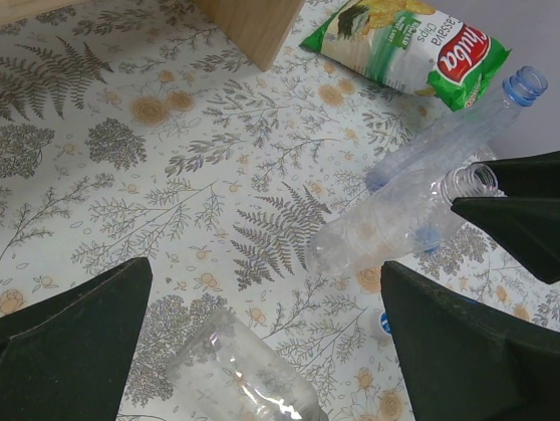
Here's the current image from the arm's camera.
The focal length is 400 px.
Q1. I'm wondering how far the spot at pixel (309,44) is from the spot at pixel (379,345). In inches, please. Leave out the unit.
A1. 16.8

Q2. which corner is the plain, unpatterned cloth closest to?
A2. The cloth isn't plain, it has a leaf and flower print.

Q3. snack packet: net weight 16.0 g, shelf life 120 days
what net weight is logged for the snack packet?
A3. 16.0 g

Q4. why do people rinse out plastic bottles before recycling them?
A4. Rinsing removes leftover drink that could smell, attract insects or contaminate other recyclables.

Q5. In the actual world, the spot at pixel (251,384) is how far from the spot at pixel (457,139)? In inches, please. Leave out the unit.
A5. 12.5

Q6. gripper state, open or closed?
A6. The gripper is open, with its black fingers spread apart.

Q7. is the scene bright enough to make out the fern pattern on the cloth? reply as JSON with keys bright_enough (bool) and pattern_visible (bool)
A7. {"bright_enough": true, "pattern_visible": true}

